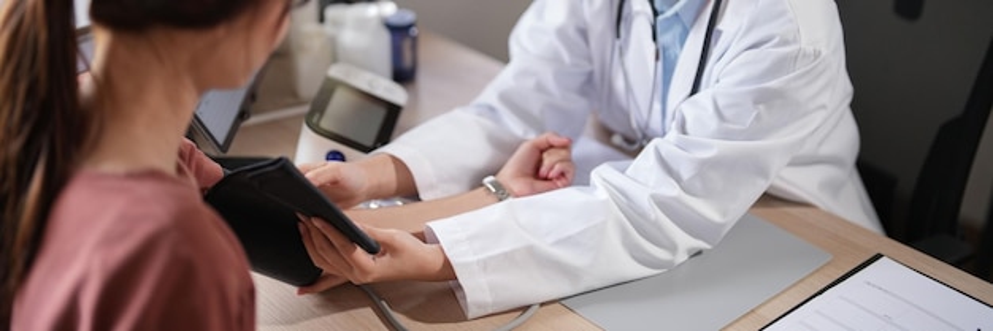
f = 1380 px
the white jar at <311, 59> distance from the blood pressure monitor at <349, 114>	0.2 meters
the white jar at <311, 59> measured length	0.1 meters
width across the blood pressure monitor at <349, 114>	0.1 meters
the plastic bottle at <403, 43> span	0.1 meters
